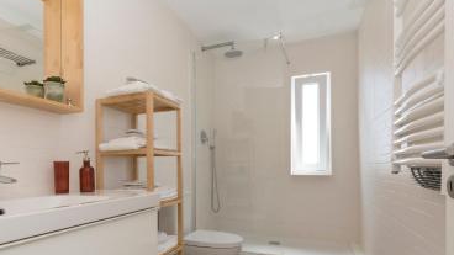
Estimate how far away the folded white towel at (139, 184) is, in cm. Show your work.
Edge pixels: (121, 185), (159, 185)
Physical size ≈ 22.8 cm
Apparent size = 159 - 121 = 38 px
Focal length ≈ 280 px
Distance from the camera = focal length · physical size / apparent size = 280 · 22.8 / 38 = 168.0 cm
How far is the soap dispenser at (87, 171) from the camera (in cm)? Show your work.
Edge pixels: (85, 149), (88, 192)
Physical size ≈ 21.9 cm
Apparent size = √((88 - 85)² + (192 - 149)²) = 43 px
Distance from the camera = focal length · physical size / apparent size = 280 · 21.9 / 43 = 142.6 cm
